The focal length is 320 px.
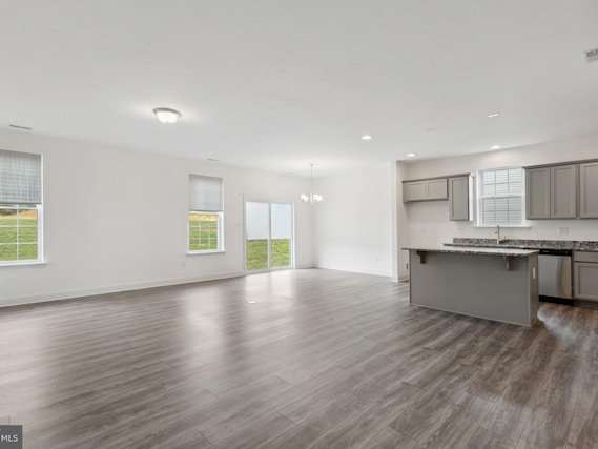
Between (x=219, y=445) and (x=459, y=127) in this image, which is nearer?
(x=219, y=445)

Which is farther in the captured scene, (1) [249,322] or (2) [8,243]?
(2) [8,243]

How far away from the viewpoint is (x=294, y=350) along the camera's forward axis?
324cm

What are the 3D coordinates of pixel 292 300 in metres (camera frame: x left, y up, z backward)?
(0.12, -1.32, -5.49)

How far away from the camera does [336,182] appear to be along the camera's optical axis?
932cm

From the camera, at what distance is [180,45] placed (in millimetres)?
2635

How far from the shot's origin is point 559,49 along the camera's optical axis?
283 centimetres

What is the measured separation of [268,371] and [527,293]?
11.3 feet

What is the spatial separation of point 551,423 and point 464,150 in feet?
17.9

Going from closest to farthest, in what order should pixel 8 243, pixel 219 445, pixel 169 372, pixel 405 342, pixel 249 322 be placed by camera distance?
pixel 219 445 < pixel 169 372 < pixel 405 342 < pixel 249 322 < pixel 8 243

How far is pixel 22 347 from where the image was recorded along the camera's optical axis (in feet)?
10.5

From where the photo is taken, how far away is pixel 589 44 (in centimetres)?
276

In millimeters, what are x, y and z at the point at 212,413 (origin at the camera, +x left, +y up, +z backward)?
(592, -1292, -2131)

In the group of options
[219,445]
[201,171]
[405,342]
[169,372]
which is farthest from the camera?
[201,171]

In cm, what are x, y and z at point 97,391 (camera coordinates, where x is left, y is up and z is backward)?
(157, -130, -238)

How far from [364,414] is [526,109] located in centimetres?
429

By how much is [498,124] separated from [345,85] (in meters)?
2.83

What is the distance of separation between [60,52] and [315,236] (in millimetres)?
8004

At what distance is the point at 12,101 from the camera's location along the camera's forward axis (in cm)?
373

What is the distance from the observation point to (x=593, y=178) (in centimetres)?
533

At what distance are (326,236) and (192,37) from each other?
24.8 feet

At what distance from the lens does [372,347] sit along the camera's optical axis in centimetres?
335

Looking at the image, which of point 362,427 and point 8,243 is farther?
point 8,243
